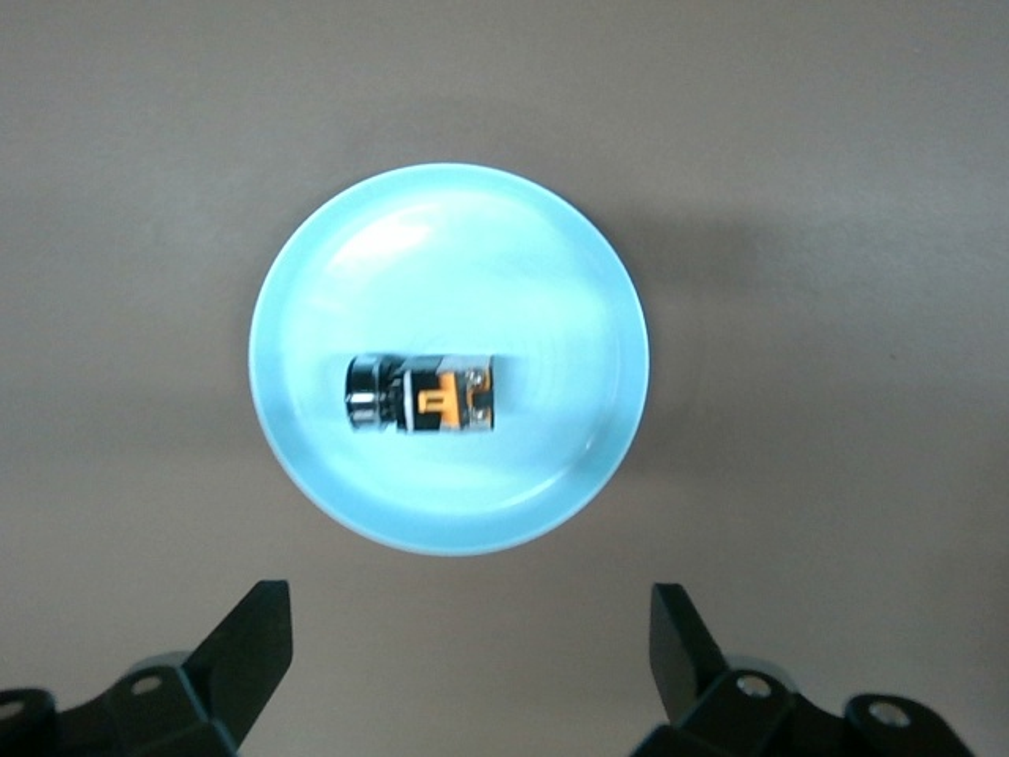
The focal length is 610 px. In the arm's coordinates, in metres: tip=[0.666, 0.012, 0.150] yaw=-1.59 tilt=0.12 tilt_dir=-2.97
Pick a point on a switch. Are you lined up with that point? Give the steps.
Switch: pixel (424, 396)
Where the gripper would land: (482, 448)
Error right in the picture ≈ -0.024 m
Error up in the picture ≈ 0.035 m
Picture right, in the arm's axes = (cos(yaw), sin(yaw)) = (cos(-1.59), sin(-1.59)) = (-0.019, -1.000)
Picture up, in the arm's axes = (-sin(yaw), cos(yaw)) = (1.000, -0.019)
Move = error right × picture right + error up × picture up = -0.024 × (-0.019, -1.000) + 0.035 × (1.000, -0.019) = (0.035, 0.023) m
Target = tip + move = (0.666, 0.012) + (0.035, 0.023) = (0.701, 0.035) m
Length of the move = √(0.035² + 0.023²) = 0.042 m
Lined up (within 0.02 m)? 0.042 ≥ 0.02, so no
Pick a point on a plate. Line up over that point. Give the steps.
Plate: pixel (457, 237)
Where the gripper would land: (482, 448)
Error right in the picture ≈ -0.008 m
Error up in the picture ≈ 0.104 m
Picture right, in the arm's axes = (cos(yaw), sin(yaw)) = (cos(-1.59), sin(-1.59)) = (-0.019, -1.000)
Picture up, in the arm's axes = (-sin(yaw), cos(yaw)) = (1.000, -0.019)
Move = error right × picture right + error up × picture up = -0.008 × (-0.019, -1.000) + 0.104 × (1.000, -0.019) = (0.104, 0.006) m
Target = tip + move = (0.666, 0.012) + (0.104, 0.006) = (0.770, 0.018) m
Length of the move = √(0.104² + 0.006²) = 0.104 m
Already lined up (within 0.02 m)? 0.104 ≥ 0.02, so no
